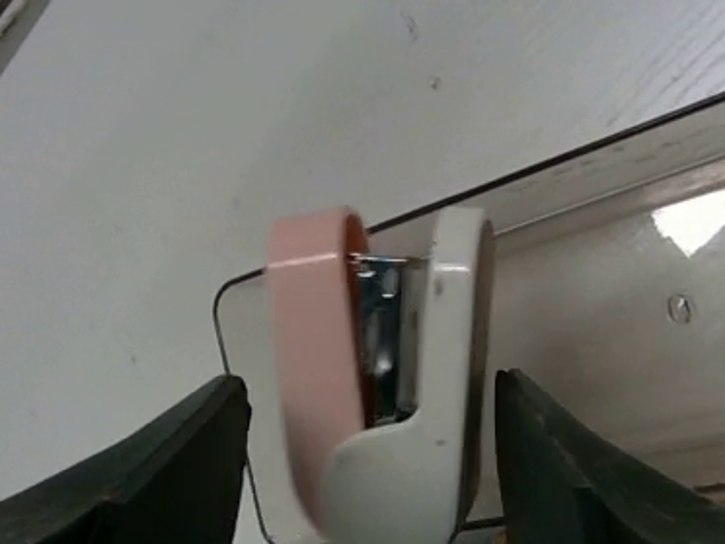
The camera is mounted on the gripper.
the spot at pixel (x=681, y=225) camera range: 20.9 cm
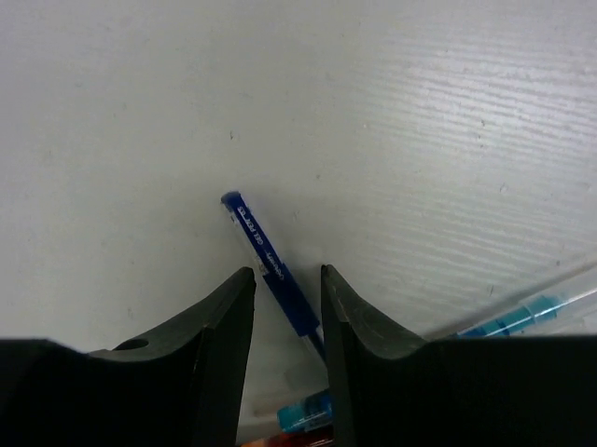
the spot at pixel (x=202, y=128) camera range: 15.2 cm
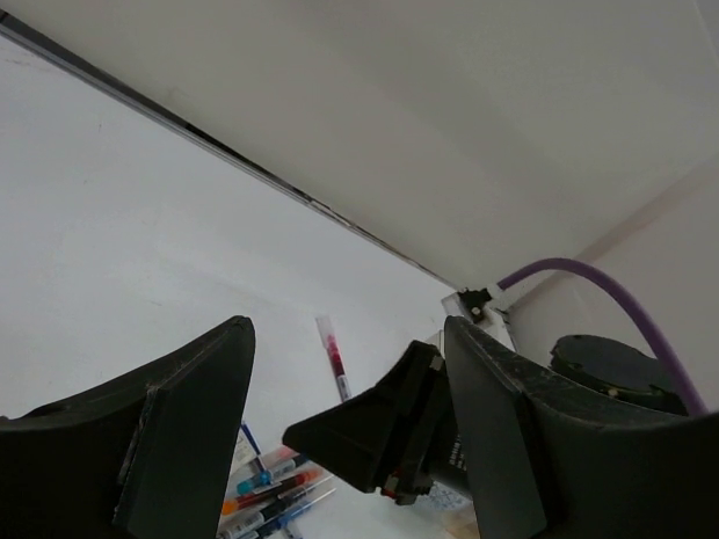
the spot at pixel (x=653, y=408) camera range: 21.1 cm
